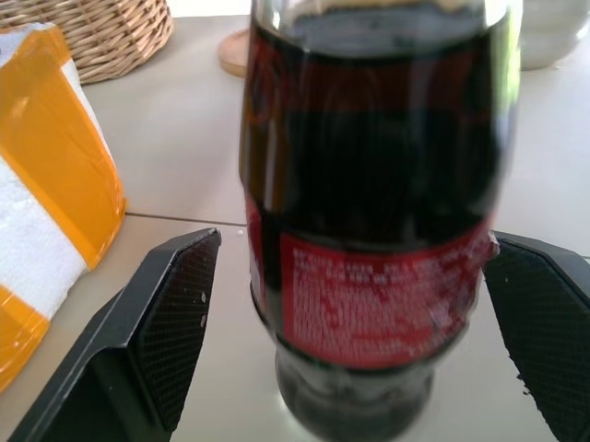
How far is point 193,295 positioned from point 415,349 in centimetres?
4.8

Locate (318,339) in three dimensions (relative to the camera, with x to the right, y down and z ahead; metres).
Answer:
(0.005, 0.023, 0.072)

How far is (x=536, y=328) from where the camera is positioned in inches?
2.85

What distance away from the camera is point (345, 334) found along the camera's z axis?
69 mm

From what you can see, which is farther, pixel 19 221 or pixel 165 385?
pixel 19 221

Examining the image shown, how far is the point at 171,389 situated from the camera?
0.067 metres

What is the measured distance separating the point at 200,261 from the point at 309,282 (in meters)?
0.030

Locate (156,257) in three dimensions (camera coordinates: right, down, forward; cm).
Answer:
(-2.8, 0.7, 7.5)

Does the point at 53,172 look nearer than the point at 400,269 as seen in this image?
No

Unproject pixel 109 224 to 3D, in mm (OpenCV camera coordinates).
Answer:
(-103, 2, 205)

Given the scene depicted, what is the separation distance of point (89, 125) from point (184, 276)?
15.2 cm

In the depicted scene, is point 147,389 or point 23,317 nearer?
point 147,389

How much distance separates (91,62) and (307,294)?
1.277ft

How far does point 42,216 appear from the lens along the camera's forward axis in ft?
0.530

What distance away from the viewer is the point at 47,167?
6.39 inches

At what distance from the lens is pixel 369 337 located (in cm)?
6.9

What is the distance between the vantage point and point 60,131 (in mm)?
169

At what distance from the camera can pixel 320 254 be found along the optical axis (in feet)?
0.207

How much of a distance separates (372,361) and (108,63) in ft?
1.326

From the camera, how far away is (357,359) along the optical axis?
0.238 feet

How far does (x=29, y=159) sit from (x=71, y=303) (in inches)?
3.03
